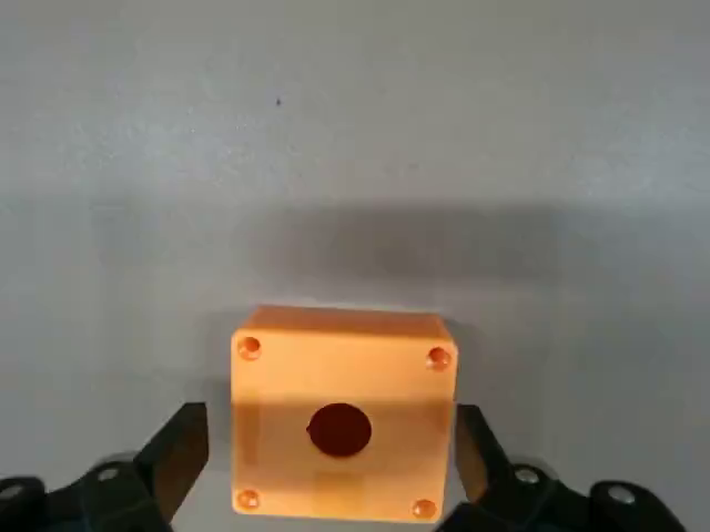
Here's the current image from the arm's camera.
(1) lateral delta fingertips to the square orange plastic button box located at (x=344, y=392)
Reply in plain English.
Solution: It's 4 mm right.
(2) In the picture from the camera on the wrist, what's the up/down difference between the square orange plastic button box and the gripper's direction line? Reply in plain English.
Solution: Offset is 10 mm up.
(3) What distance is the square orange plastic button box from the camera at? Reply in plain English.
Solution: Depth: 147 mm.
